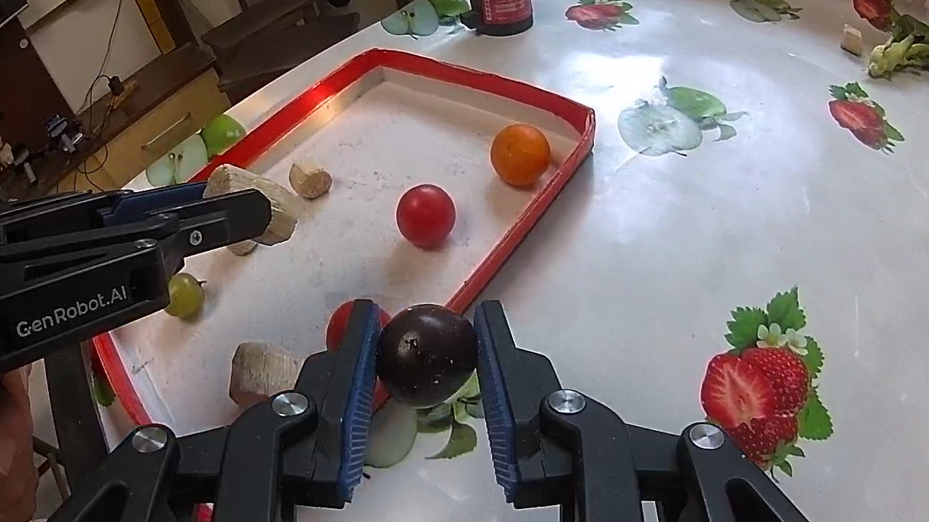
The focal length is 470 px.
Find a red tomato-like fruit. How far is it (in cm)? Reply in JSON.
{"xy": [425, 216], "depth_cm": 24.4}
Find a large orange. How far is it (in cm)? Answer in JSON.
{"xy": [519, 147], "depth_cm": 26.0}
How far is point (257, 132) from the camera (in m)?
0.332
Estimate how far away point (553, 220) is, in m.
0.258
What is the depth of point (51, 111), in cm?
154.6
